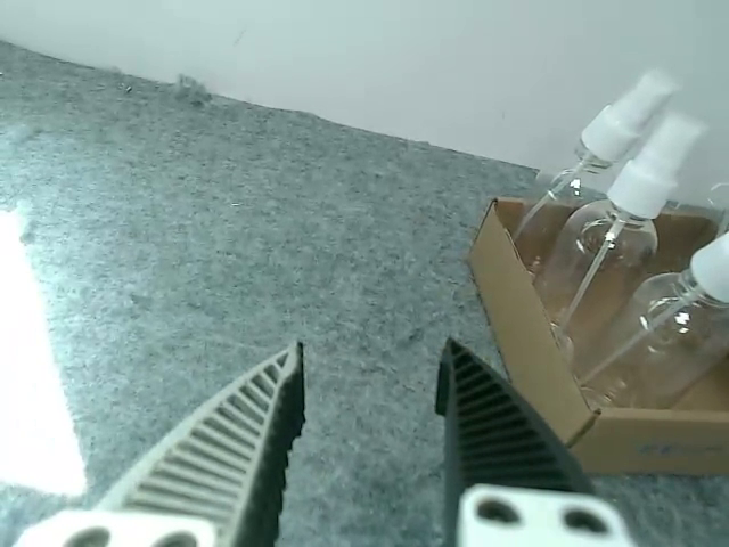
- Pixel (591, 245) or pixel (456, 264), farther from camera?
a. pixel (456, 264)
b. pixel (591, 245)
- a. pixel (456, 264)
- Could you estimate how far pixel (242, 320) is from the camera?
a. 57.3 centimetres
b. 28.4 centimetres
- b. 28.4 centimetres
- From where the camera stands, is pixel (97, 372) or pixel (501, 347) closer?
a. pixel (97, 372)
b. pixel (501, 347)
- a. pixel (97, 372)
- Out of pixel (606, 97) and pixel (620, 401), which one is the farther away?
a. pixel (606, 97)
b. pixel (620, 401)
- a. pixel (606, 97)
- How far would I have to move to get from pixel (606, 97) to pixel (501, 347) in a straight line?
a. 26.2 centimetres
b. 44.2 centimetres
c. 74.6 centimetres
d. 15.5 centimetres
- a. 26.2 centimetres
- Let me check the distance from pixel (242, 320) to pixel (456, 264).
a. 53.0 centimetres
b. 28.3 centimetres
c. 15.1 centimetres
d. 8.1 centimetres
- c. 15.1 centimetres
